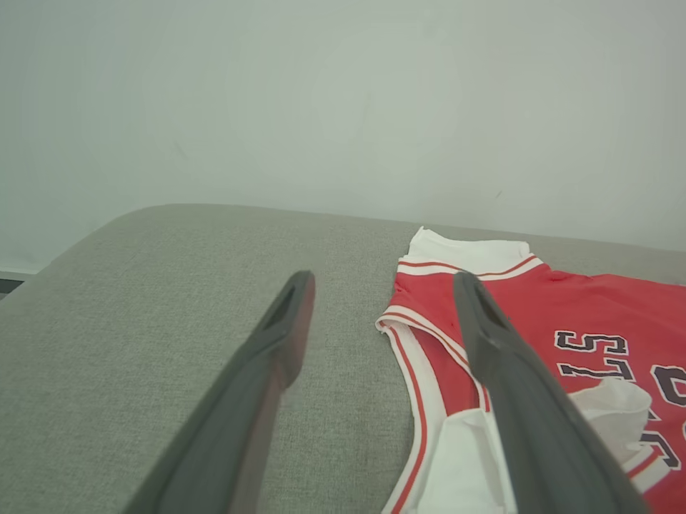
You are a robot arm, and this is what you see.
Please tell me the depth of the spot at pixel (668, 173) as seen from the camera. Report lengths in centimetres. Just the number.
60.1

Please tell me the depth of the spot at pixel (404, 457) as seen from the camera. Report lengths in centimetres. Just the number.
20.0

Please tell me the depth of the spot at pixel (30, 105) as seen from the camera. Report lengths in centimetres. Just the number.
62.0

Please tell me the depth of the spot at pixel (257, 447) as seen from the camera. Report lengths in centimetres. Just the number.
6.7

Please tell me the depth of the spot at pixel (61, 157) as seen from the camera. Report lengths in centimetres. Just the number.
66.1

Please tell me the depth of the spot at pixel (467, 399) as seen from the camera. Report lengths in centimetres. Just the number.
22.5

